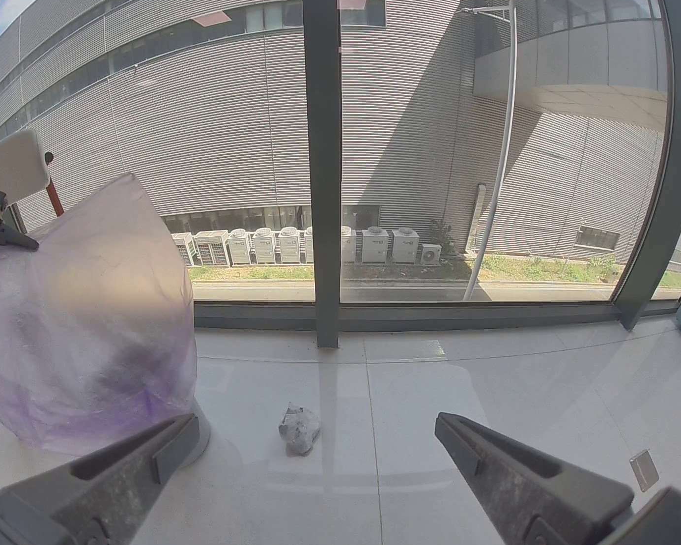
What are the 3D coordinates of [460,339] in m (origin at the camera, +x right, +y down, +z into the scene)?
(0.414, 0.222, 0.821)

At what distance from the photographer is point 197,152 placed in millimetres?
640

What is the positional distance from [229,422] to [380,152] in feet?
2.682

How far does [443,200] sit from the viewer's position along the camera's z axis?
29.32 inches

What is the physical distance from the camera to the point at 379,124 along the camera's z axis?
2.089 ft

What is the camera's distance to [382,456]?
0.491m

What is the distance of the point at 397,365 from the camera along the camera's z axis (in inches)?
28.48

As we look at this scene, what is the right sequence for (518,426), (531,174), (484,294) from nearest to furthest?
(518,426)
(531,174)
(484,294)

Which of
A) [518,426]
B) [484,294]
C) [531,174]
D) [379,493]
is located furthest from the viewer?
[484,294]

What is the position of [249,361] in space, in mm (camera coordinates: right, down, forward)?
(-276, 270, 719)

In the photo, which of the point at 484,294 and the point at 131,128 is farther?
the point at 484,294

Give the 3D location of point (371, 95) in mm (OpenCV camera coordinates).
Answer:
(87, -463, 598)

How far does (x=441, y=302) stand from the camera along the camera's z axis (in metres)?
0.913

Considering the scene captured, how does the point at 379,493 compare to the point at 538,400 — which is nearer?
the point at 379,493

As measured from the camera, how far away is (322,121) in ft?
1.549

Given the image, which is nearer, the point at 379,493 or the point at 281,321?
the point at 379,493

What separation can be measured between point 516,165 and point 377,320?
66.8 cm

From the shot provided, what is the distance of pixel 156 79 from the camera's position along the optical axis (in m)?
0.520

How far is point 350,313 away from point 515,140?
2.494 ft

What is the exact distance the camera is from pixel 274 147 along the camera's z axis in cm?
64.7

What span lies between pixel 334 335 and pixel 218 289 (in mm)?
463

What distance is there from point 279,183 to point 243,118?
206mm

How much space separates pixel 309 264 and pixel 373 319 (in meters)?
0.277
